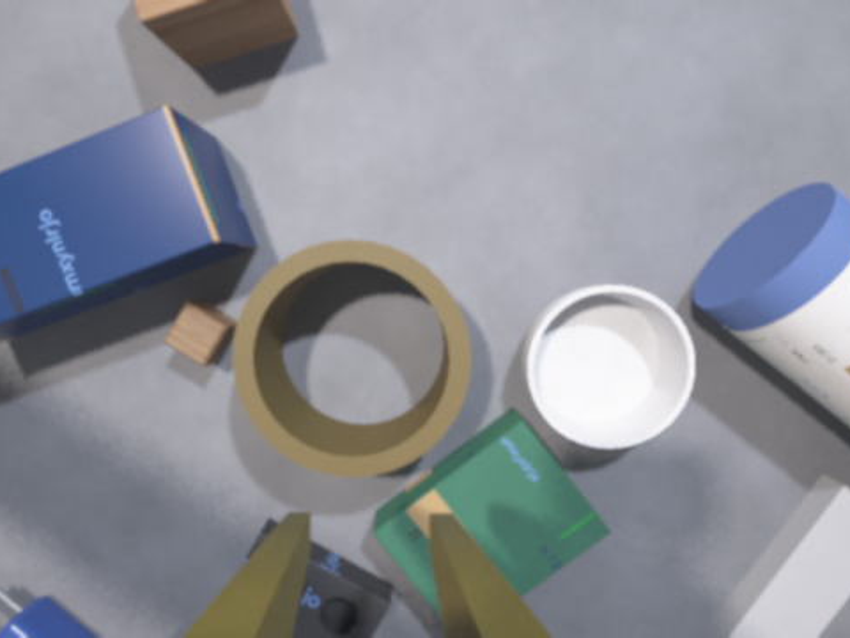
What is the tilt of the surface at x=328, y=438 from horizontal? approx. 90°
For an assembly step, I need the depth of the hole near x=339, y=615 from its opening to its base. approx. 1.0 centimeters
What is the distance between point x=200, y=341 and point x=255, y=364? approx. 3.9 centimeters
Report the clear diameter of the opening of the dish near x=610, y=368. approx. 6.4 centimeters
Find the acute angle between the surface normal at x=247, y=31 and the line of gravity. approx. 90°
